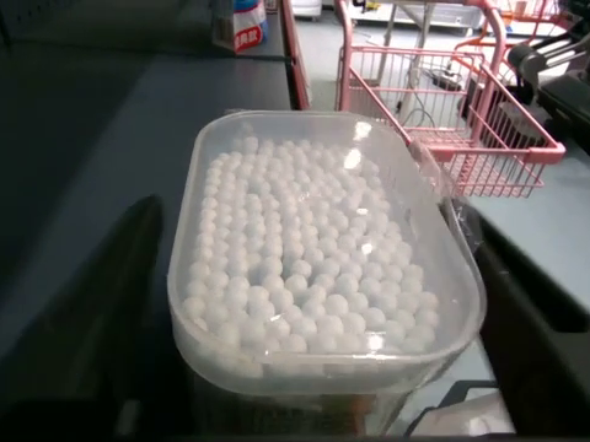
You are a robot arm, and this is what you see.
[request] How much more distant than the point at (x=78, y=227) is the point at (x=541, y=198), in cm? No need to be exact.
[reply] About 164 centimetres.
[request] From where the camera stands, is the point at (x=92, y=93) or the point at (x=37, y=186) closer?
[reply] The point at (x=37, y=186).
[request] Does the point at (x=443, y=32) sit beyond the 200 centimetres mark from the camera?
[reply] Yes.
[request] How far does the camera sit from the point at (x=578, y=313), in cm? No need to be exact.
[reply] About 9 centimetres.
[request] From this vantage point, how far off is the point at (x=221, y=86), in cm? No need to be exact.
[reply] About 36 centimetres.
